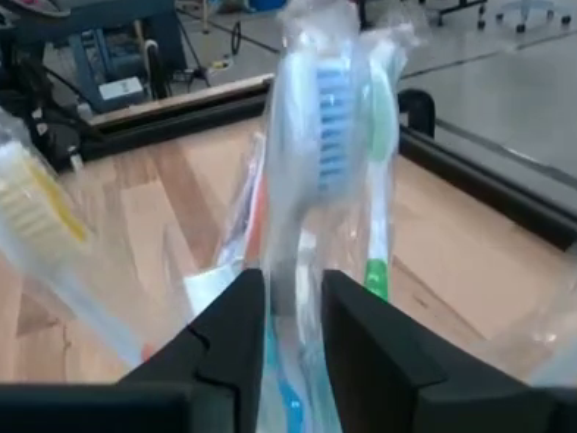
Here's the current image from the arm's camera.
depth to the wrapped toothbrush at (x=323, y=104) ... 9.5 cm.
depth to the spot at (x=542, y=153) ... 233.0 cm.
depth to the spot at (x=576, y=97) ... 284.1 cm.
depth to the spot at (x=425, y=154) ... 45.2 cm.
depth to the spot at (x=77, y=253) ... 10.6 cm.
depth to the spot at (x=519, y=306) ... 29.5 cm.
